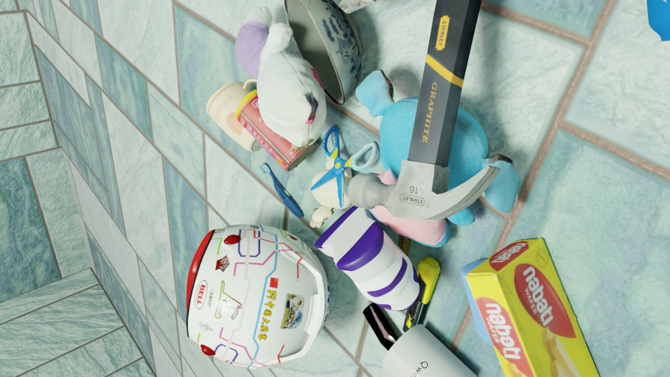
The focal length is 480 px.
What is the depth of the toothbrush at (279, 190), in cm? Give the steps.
Opposite edges: (261, 164), (301, 217)
True size parallel to the image plane ≈ 12.0 cm
Size in the image = √((301 − 261)² + (217 − 164)²) = 66 px
Distance from the camera = focal length × true size ÷ size in the image = 480 × 12.0 ÷ 66 = 87.3 cm
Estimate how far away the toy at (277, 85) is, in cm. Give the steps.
Opposite edges: (253, 9), (310, 145)
True size parallel to the image plane ≈ 20.0 cm
Size in the image = √((310 − 253)² + (145 − 9)²) = 147 px
Distance from the camera = focal length × true size ÷ size in the image = 480 × 20.0 ÷ 147 = 65.3 cm
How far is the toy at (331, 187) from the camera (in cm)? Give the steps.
Opposite edges: (327, 158), (321, 226)
True size parallel to the image plane ≈ 10.2 cm
Size in the image = √((327 − 321)² + (226 − 158)²) = 68 px
Distance from the camera = focal length × true size ÷ size in the image = 480 × 10.2 ÷ 68 = 72.0 cm
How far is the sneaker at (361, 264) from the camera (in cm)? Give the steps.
Opposite edges: (334, 222), (414, 302)
True size parallel to the image plane ≈ 15.3 cm
Size in the image = √((414 − 334)² + (302 − 222)²) = 113 px
Distance from the camera = focal length × true size ÷ size in the image = 480 × 15.3 ÷ 113 = 65.0 cm
